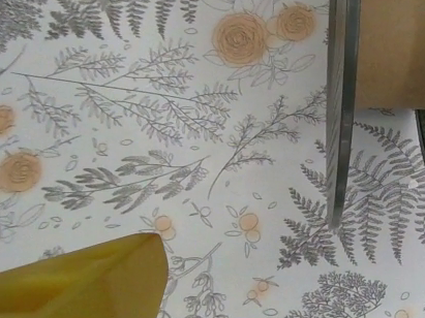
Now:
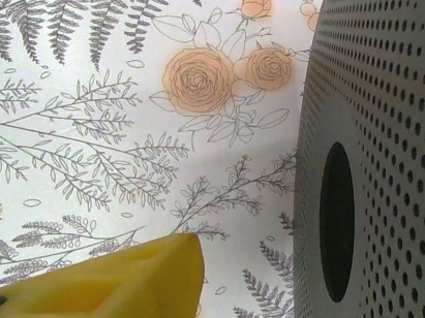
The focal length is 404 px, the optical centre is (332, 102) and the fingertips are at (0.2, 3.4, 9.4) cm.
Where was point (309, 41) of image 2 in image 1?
out of view
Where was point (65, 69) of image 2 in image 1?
[141, 41]
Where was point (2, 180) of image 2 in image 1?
[105, 126]
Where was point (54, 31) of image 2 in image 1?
[130, 14]
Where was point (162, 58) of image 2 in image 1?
[210, 24]
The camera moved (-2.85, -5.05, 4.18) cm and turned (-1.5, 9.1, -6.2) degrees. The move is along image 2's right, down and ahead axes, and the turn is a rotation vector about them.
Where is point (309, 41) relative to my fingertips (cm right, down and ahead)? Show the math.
Match in image 1: out of view, so can't triangulate
Depth ≈ 25.4 cm
Right of the camera = (x − centre x) × depth ÷ focal length = (309 − 332) × 25.4 ÷ 404 = -1.4 cm
Down from the camera = (y − centre y) × depth ÷ focal length = (41 − 102) × 25.4 ÷ 404 = -3.8 cm
Offset = (right, down, depth) − fingertips = (-1.4, -3.8, 25.4) − (0.2, 3.4, 9.4) = (-1.6, -7.2, 16.0) cm
Between the fingers? no
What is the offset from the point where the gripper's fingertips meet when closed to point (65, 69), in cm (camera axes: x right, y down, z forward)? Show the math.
Match in image 1: (141, 41)
Lens distortion: small
Without the rotation = (141, 41) rotated by (1.5, -9.1, 6.2) degrees = (64, -2)
Parallax in y = -2 − 69 = -71 px
Pixels from centre = -2 − 102 = -104 px
Depth = (focal length × move down − pixels from centre × move ahead) ÷ parallax = (404 × (-5.05) − (-104) × 4.18) ÷ (-71) = (-2040.2 − (-434.72)) ÷ (-71) = -1605.48 ÷ (-71) = 22.6 cm
Right of the camera = (x − centre x) × depth ÷ focal length = (65 − 332) × 22.6 ÷ 404 = -14.9 cm
Down from the camera = (y − centre y) × depth ÷ focal length = (69 − 102) × 22.6 ÷ 404 = -1.8 cm
Offset = (right, down, depth) − fingertips = (-14.9, -1.8, 22.6) − (0.2, 3.4, 9.4) = (-15.1, -5.2, 13.2) cm
Between the fingers? no
